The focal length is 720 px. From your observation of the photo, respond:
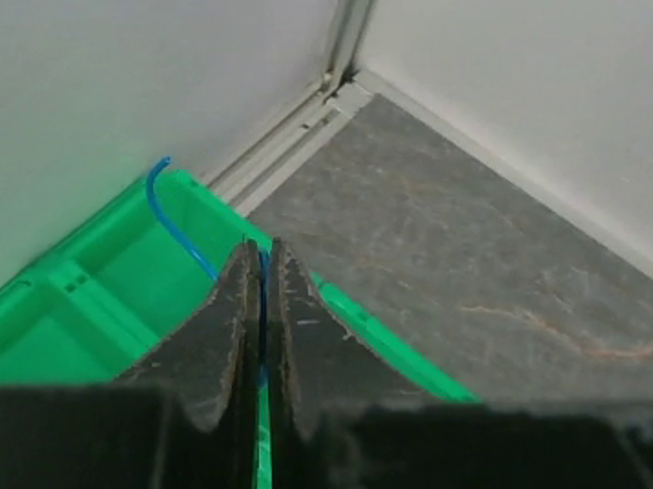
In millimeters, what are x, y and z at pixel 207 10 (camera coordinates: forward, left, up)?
(497, 86, 169)

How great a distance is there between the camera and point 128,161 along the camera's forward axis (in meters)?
0.548

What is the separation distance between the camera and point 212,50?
0.544 meters

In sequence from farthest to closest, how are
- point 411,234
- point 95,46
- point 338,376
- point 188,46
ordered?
point 411,234 > point 188,46 > point 95,46 > point 338,376

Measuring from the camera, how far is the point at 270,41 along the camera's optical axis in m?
0.621

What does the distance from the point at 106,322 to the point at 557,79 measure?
17.19 inches

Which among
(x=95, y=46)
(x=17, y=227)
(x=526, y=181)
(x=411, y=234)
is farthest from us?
(x=526, y=181)

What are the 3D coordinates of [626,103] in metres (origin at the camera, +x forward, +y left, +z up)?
(0.615, -0.254, 0.121)

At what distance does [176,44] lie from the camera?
1.626 feet

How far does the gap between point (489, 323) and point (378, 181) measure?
16.3 cm

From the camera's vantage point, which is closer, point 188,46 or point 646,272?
point 188,46

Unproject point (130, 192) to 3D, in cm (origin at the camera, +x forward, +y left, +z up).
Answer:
(56.6, 15.8, 4.2)

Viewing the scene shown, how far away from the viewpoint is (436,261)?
0.642m

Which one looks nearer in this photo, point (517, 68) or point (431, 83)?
point (517, 68)

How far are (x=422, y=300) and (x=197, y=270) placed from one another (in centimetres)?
19.0

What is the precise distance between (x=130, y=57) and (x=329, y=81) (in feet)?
1.105

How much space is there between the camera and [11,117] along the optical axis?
398mm

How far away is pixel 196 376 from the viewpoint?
0.084 metres

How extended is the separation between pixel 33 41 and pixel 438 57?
17.04 inches

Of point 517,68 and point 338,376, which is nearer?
point 338,376

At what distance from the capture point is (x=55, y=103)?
1.393ft

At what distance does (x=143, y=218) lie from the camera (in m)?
0.576

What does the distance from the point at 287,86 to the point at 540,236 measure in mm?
287
